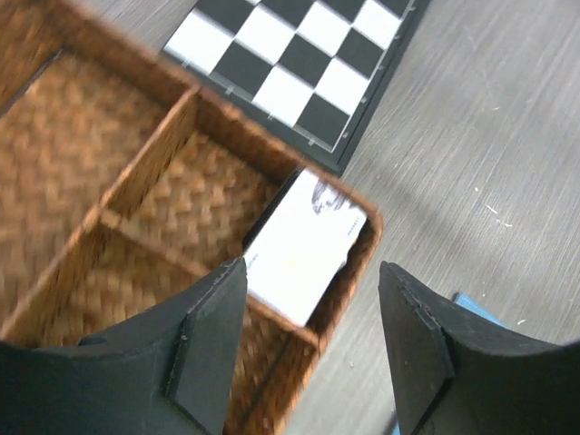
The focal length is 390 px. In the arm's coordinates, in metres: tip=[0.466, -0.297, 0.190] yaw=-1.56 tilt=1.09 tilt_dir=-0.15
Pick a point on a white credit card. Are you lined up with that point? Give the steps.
White credit card: at (294, 257)
Where the gripper would land, going straight down: (267, 277)
Gap right in the picture ≈ 0.016 m
Gap up in the picture ≈ 0.013 m
Picture right, in the arm's axes = (cos(yaw), sin(yaw)) = (cos(-1.56), sin(-1.56)) = (0.011, -1.000)
Picture up, in the arm's axes = (-sin(yaw), cos(yaw)) = (1.000, 0.011)
Move = gap right × picture right + gap up × picture up = 0.016 × (0.011, -1.000) + 0.013 × (1.000, 0.011) = (0.013, -0.016) m
New position = tip + move = (0.466, -0.297) + (0.013, -0.016) = (0.479, -0.313) m
Length of the move = √(0.013² + (-0.016)²) = 0.021 m
Lined up (within 0.02 m)? 0.021 ≥ 0.02, so no
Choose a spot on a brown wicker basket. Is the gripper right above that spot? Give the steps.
Brown wicker basket: at (70, 243)
Where the gripper would land, going straight down: (267, 277)
Gap right in the picture ≈ -0.107 m
Gap up in the picture ≈ 0.016 m
Picture right, in the arm's axes = (cos(yaw), sin(yaw)) = (cos(-1.56), sin(-1.56)) = (0.011, -1.000)
Picture up, in the arm's axes = (-sin(yaw), cos(yaw)) = (1.000, 0.011)
Move = gap right × picture right + gap up × picture up = -0.107 × (0.011, -1.000) + 0.016 × (1.000, 0.011) = (0.015, 0.107) m
New position = tip + move = (0.466, -0.297) + (0.015, 0.107) = (0.481, -0.190) m
Length of the move = √(0.015² + 0.107²) = 0.108 m
Lined up (within 0.02 m)? 0.108 ≥ 0.02, so no
